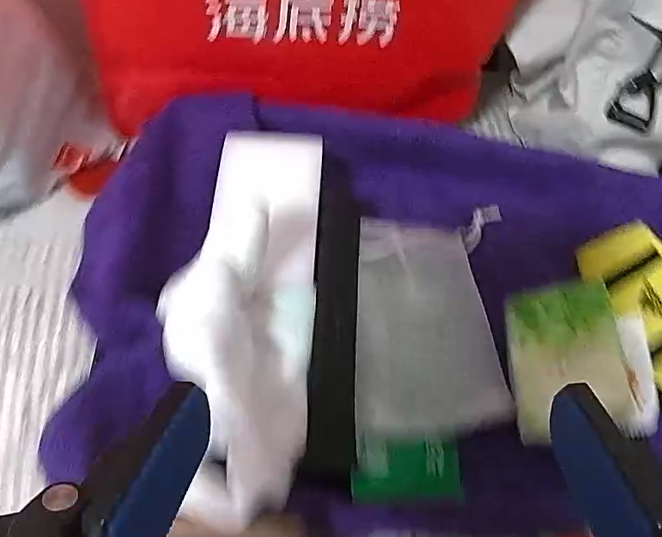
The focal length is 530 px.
Q1. does the camera sit more than 100 millimetres from the point at (27,312)
(Y/N)
A1. Y

Q2. does the camera sit more than 400 millimetres from the point at (537,320)
(Y/N)
A2. N

Q3. does the camera sit more than 50 millimetres from the point at (133,533)
(Y/N)
A3. Y

Q4. does the camera sit more than 100 millimetres from the point at (217,30)
(Y/N)
A4. Y

Q5. does the camera sit more than 80 millimetres from the point at (283,451)
(Y/N)
A5. Y

Q6. does the camera sit more than 140 millimetres from the point at (610,292)
(Y/N)
A6. Y

Q7. In this image, is the point at (33,274) over 200 millimetres away from the camera? (Y/N)
A7. Y

Q8. Between the point at (610,292) and the point at (283,451), what's the distance? A rough figure will do. Reply in plain English.
A8. It's about 195 millimetres.

